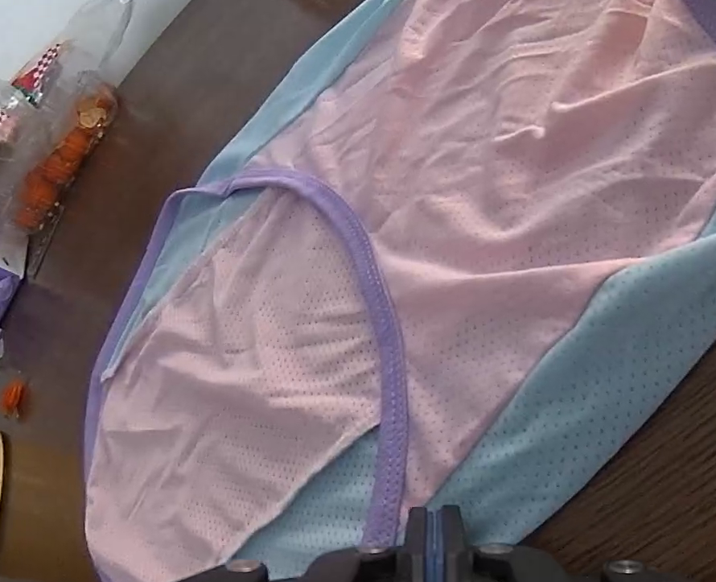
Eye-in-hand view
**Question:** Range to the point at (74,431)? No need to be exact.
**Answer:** 37 centimeters

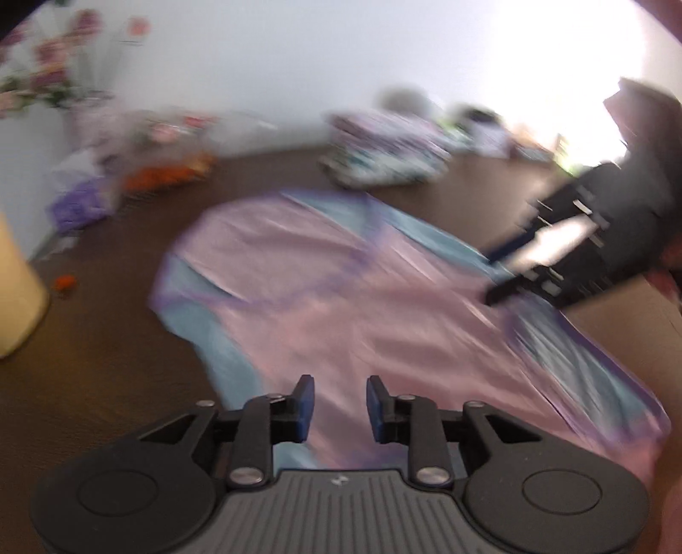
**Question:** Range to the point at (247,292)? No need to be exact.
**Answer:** 29 centimeters

